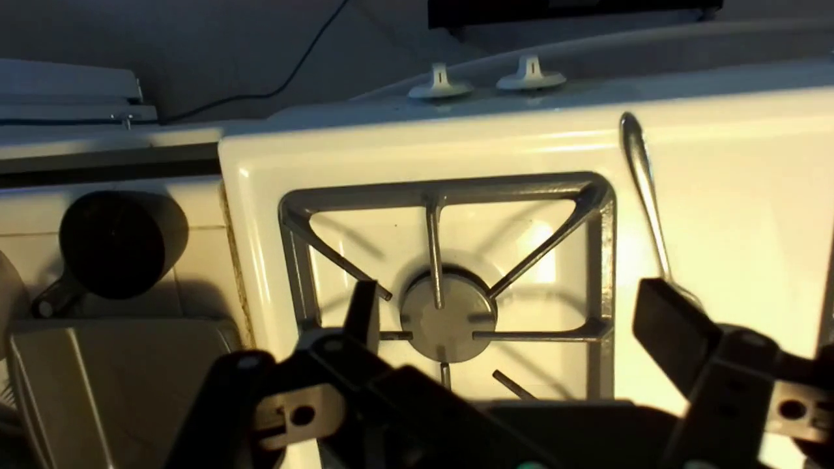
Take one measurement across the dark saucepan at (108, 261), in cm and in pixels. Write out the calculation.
True size ≈ 8.7 cm
Edge pixels: (90, 193), (118, 299)
Size in the image = sqrt((118 - 90)^2 + (299 - 193)^2) = 110 px
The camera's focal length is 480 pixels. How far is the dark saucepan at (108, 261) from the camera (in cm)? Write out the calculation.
Depth = focal length * true size / size in the image = 480 * 8.7 / 110 = 38.0 cm
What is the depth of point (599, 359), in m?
0.378
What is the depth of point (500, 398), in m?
0.437
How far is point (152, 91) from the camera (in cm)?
136.6
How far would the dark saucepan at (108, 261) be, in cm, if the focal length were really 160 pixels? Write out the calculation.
Depth = focal length * true size / size in the image = 160 * 8.7 / 110 = 12.7 cm
